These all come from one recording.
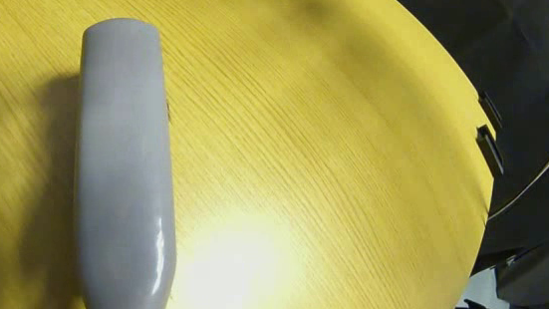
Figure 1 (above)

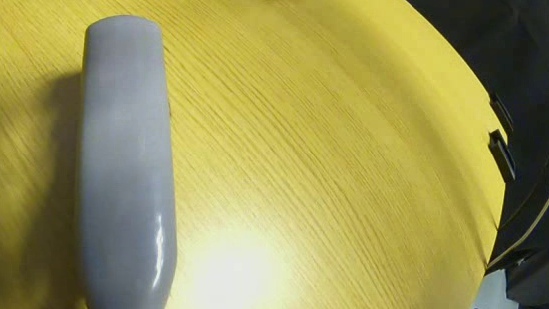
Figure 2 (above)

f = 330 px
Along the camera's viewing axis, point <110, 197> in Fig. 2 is 0.096 m out.
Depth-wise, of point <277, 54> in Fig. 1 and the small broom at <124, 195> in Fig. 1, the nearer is the small broom at <124, 195> in Fig. 1.
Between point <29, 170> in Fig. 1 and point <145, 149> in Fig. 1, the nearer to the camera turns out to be point <145, 149> in Fig. 1.
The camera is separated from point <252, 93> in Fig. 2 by 0.237 m.
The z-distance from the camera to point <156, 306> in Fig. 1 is 0.093 m.
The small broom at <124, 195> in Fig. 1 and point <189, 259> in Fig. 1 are 0.087 m apart.
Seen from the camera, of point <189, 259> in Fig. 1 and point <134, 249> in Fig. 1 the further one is point <189, 259> in Fig. 1.
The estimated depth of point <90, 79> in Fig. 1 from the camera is 0.107 m.
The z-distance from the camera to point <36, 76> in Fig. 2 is 0.155 m.
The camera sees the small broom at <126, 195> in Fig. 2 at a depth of 0.098 m.
